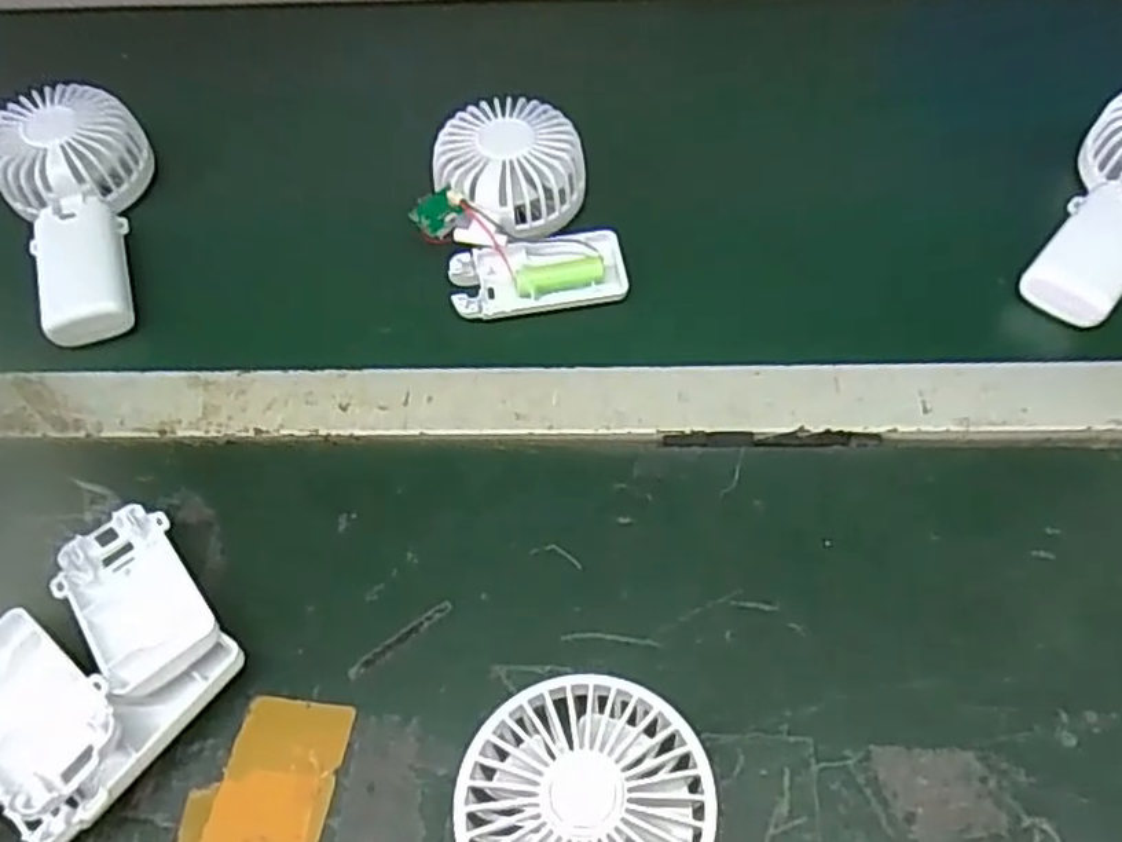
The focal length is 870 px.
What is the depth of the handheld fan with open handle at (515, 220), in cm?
49.0
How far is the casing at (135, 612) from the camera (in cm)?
37.9
